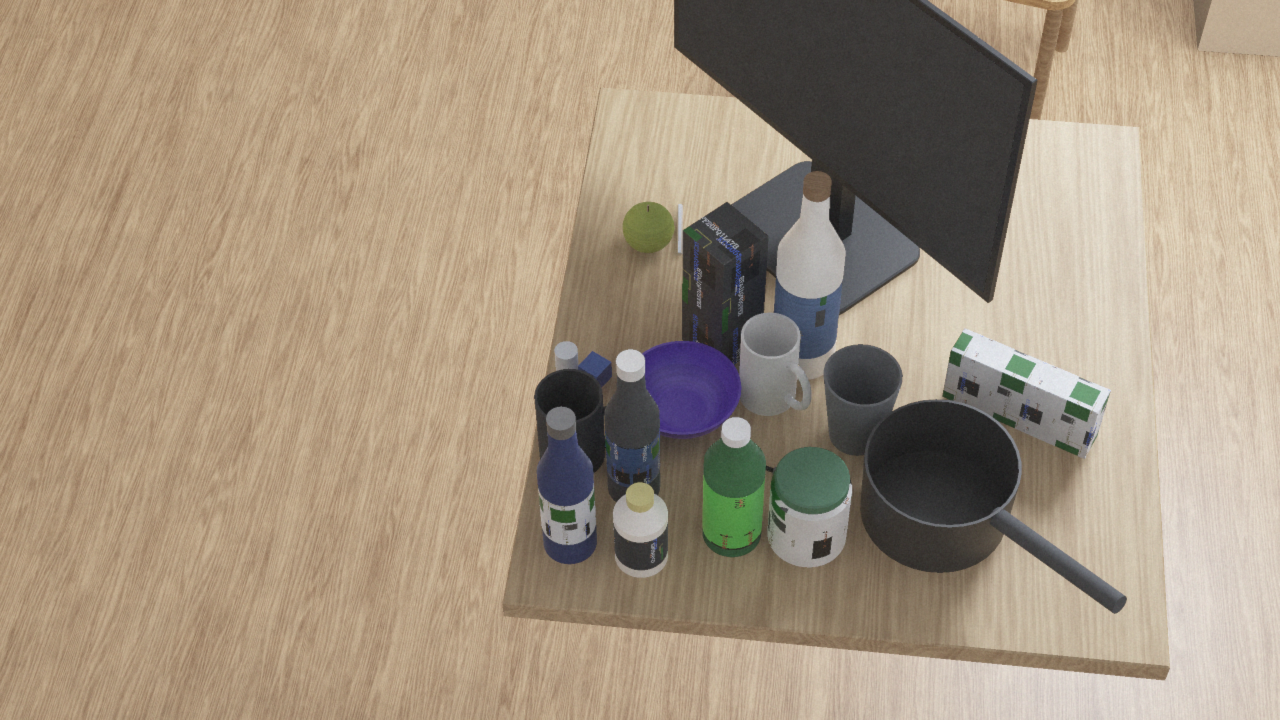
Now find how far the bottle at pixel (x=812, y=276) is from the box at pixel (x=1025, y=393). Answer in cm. 28 cm
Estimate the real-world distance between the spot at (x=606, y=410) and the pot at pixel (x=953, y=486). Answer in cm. 41 cm
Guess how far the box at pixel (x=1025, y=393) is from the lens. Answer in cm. 218 cm
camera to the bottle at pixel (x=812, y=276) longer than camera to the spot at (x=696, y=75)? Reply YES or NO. NO
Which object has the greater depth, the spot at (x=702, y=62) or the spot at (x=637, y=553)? the spot at (x=702, y=62)
